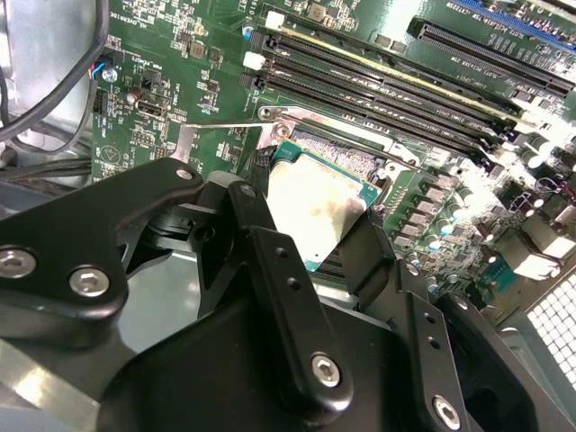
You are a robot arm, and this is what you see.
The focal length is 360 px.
the cpu at (316, 212) distance from viewpoint (centimetres):
15.3
the spot at (52, 29) distance from viewpoint (centimetres):
19.3
the spot at (20, 190) distance from viewpoint (centimetres):
25.4
the spot at (45, 144) distance from viewpoint (centimetres):
23.8
the spot at (325, 362) distance from viewpoint (centimetres):
6.5
the spot at (140, 306) distance from viewpoint (centimetres):
21.9
depth of the spot at (219, 130) (centimetres):
21.2
the spot at (328, 389) camera range (centimetres):
6.1
